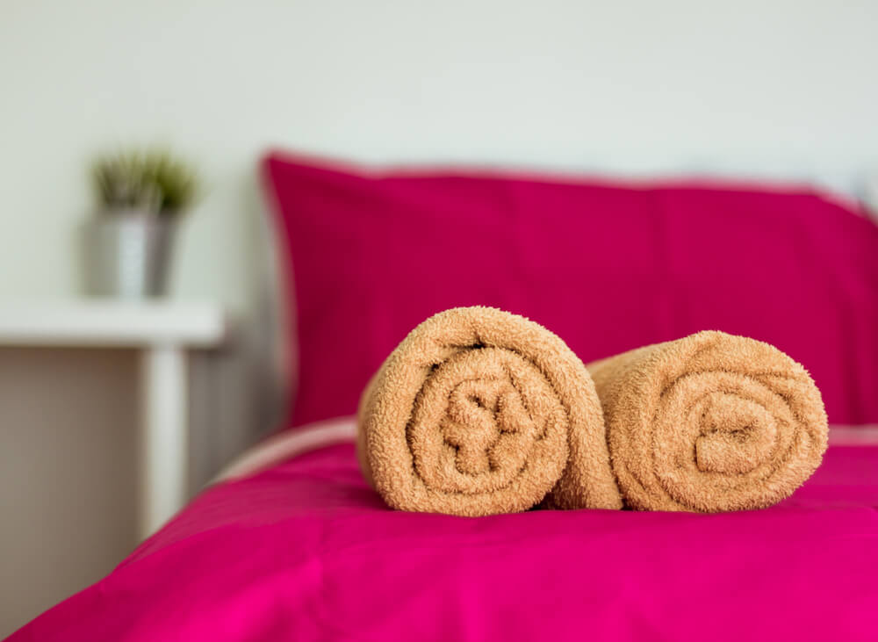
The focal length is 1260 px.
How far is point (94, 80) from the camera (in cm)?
157.9
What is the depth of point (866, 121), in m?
1.616
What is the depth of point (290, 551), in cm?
84.8
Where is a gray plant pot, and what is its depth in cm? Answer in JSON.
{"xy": [127, 254], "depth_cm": 147.8}
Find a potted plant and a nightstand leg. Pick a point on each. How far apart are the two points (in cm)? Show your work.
Potted plant: at (135, 222), depth ≈ 148.3 cm
Nightstand leg: at (162, 436), depth ≈ 137.2 cm
Gap across the image ≈ 24.8 cm
Depth gap = 148.3 − 137.2 = 11.1 cm
Total distance = √(gap across the image² + depth gap²) = √(24.8² + 11.1²) = 27.2 cm
